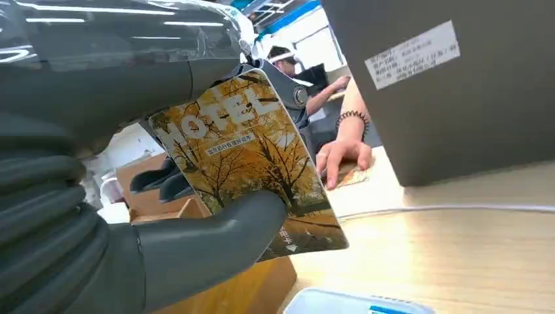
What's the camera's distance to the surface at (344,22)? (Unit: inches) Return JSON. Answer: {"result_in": 9.0}
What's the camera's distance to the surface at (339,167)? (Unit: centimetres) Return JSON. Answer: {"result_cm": 49.7}
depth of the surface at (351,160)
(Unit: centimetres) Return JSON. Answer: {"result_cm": 49.0}
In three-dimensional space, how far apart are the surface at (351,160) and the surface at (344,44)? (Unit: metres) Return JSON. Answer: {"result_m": 0.281}
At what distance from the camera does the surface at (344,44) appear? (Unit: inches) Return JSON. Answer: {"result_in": 9.3}
